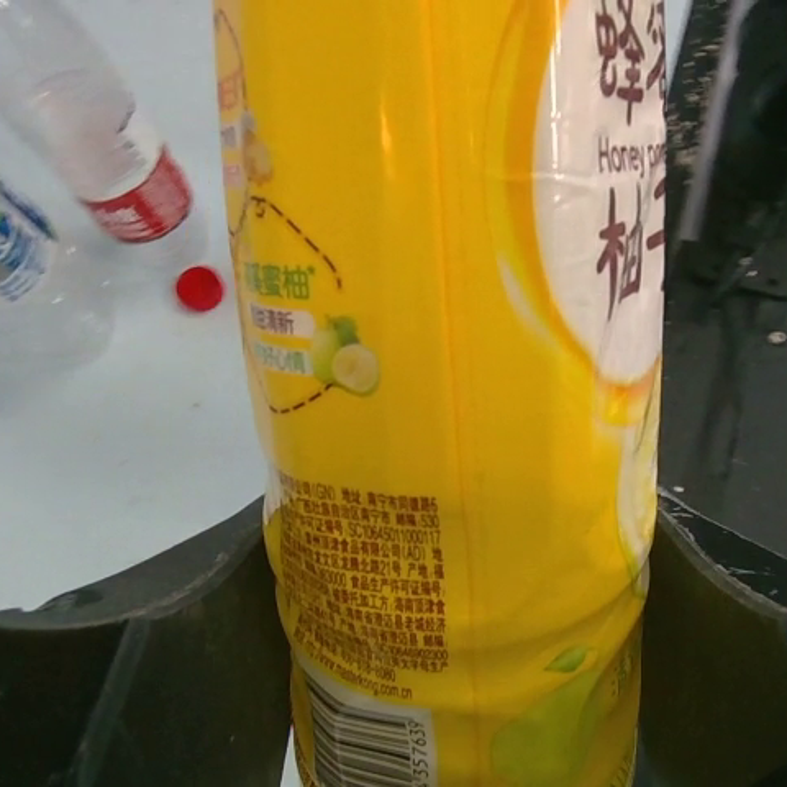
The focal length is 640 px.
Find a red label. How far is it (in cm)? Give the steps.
Pixel: (145, 213)
Edge pixels: (106, 230), (184, 178)
Size in pixels = sqrt((184 - 106)**2 + (230 - 178)**2) = 94 px
Actual size ~ 5.9 cm
Depth = focal length * actual size / size in pixels = 640 * 5.9 / 94 = 40.2 cm
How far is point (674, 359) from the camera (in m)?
0.43
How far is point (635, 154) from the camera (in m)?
0.08
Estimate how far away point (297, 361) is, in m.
0.07
